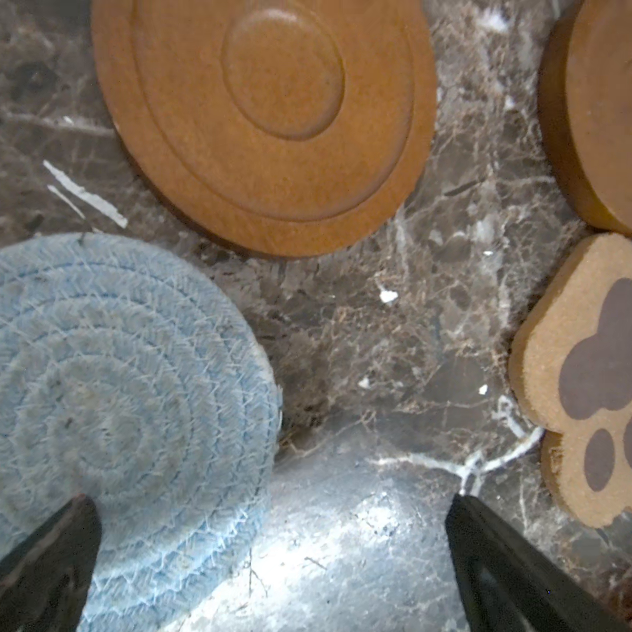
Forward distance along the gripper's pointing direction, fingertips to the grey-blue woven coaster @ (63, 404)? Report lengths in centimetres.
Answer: 1.5 centimetres
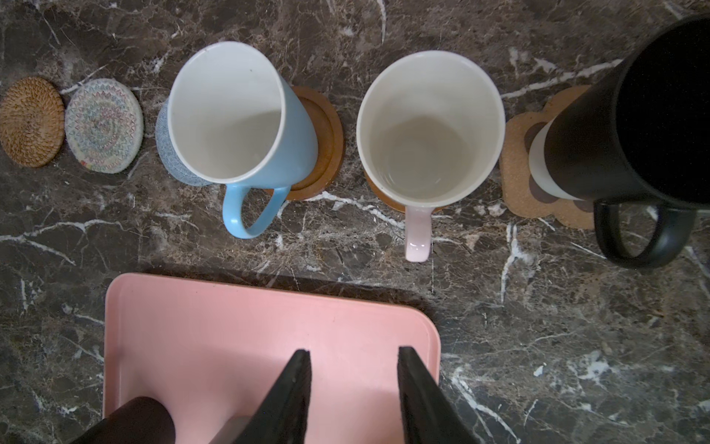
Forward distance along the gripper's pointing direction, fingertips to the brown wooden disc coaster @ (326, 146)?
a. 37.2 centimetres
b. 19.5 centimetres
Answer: b
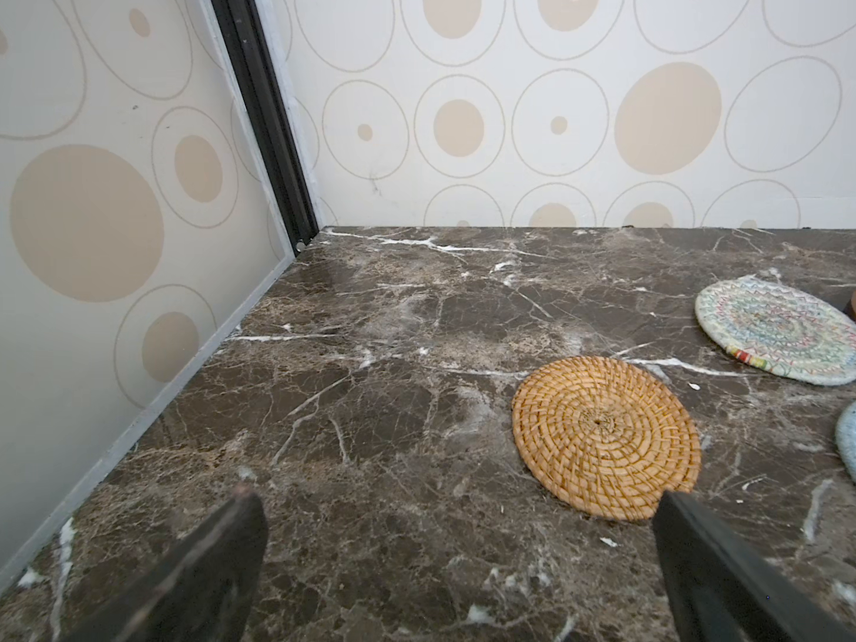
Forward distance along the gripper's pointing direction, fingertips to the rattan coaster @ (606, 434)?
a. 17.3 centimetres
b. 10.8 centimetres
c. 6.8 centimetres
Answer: b
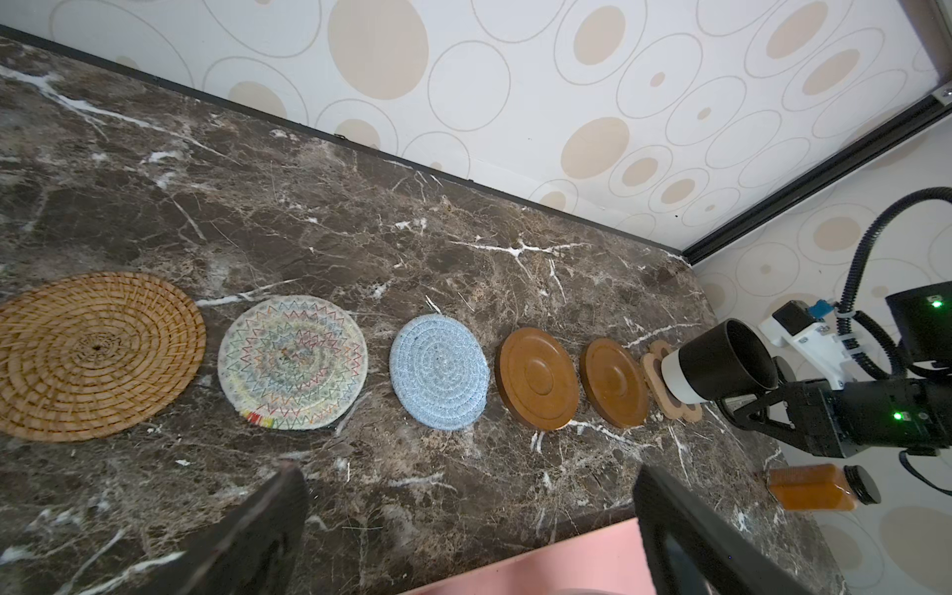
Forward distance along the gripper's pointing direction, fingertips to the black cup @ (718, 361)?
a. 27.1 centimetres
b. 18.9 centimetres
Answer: a
